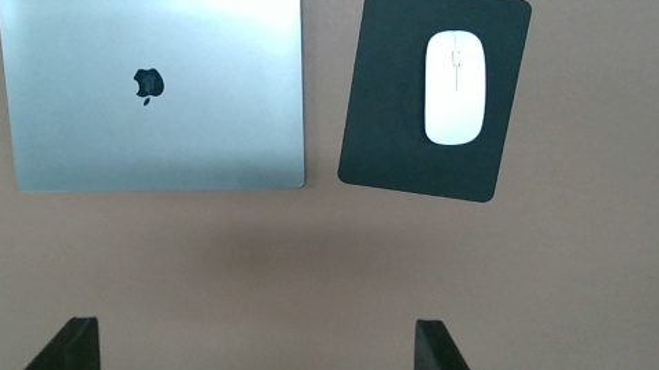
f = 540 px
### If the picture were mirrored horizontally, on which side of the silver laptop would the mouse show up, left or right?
left

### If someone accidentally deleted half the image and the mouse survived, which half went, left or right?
left

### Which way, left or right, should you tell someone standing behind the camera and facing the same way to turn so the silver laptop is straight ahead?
left

